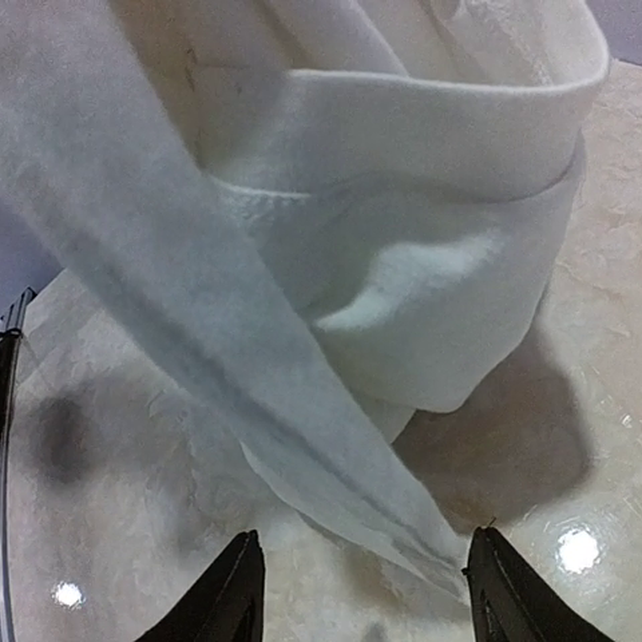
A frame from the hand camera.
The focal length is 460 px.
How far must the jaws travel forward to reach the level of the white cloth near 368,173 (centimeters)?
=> The white cloth near 368,173 is 1.3 centimeters ahead.
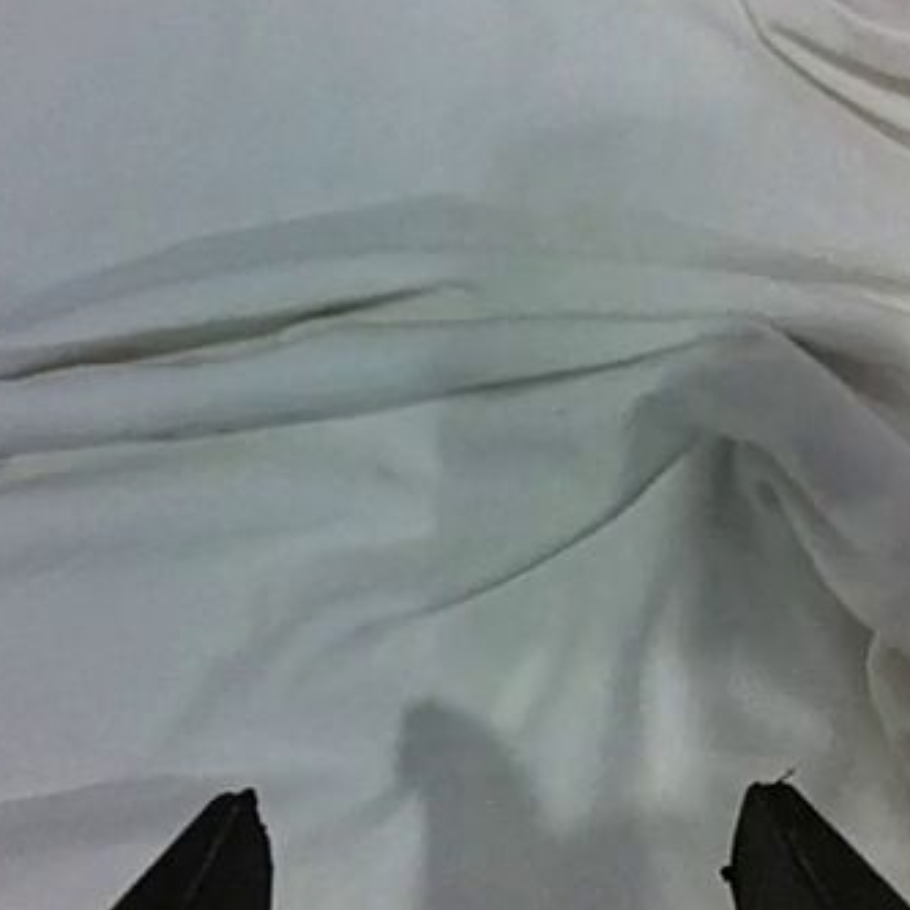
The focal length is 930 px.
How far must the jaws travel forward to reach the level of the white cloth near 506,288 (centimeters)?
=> The white cloth near 506,288 is 7.5 centimeters ahead.
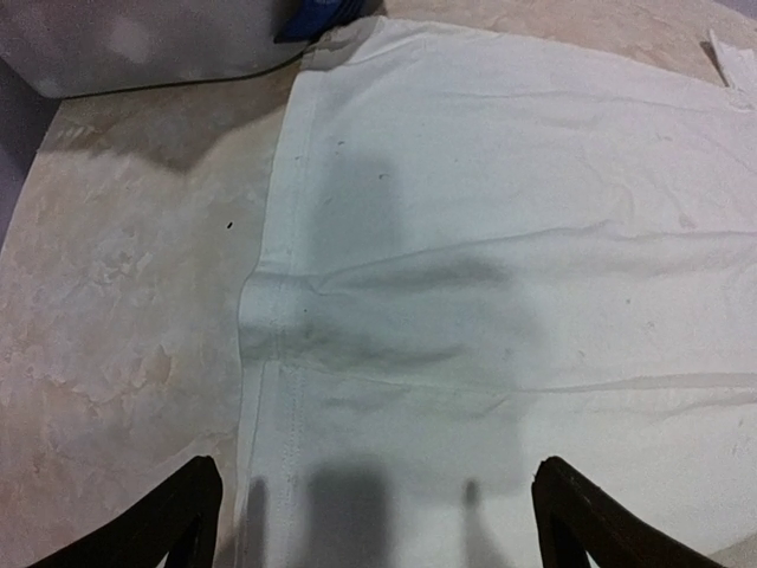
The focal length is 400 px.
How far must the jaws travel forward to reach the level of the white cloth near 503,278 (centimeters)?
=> The white cloth near 503,278 is 11.7 centimeters ahead.
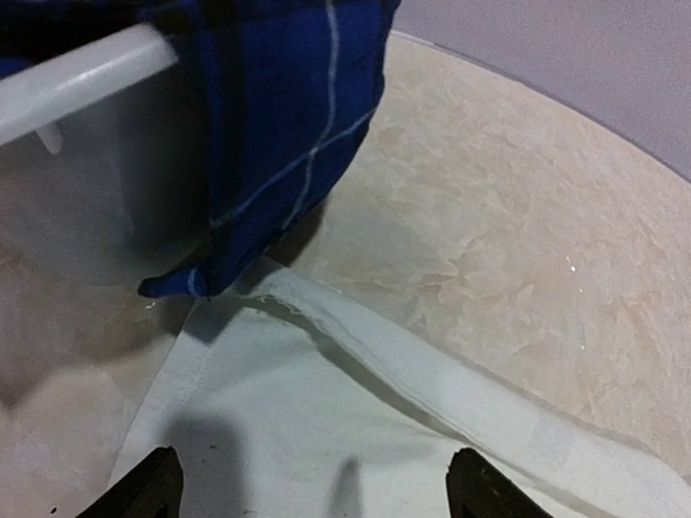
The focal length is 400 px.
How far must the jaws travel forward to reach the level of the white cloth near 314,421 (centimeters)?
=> The white cloth near 314,421 is 6.9 centimeters ahead.
